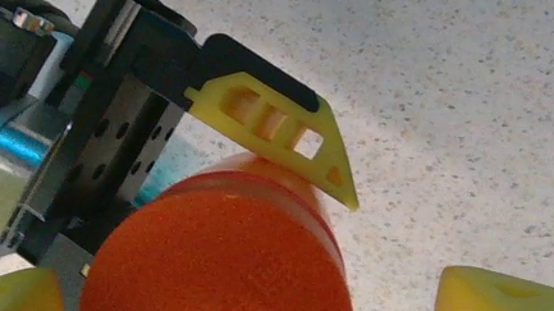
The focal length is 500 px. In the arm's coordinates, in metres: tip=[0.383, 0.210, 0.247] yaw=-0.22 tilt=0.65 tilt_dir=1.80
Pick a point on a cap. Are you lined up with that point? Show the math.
Cap: pixel (216, 298)
Where the gripper would land, going straight down: (247, 292)
Gap right in the picture ≈ -0.003 m
Gap up in the picture ≈ 0.000 m
Picture right, in the arm's axes = (cos(yaw), sin(yaw)) = (cos(-0.22), sin(-0.22)) = (0.976, -0.218)
Picture up, in the arm's axes = (-sin(yaw), cos(yaw)) = (0.218, 0.976)
Move = gap right · picture right + gap up · picture up = -0.003 · (0.976, -0.218) + 0.000 · (0.218, 0.976) = (-0.003, 0.001) m
Target = tip + move = (0.383, 0.210) + (-0.003, 0.001) = (0.380, 0.211) m
Distance to move = √((-0.003)² + 0.001²) = 0.003 m
Lined up (within 0.02 m)? 0.003 < 0.02, so yes
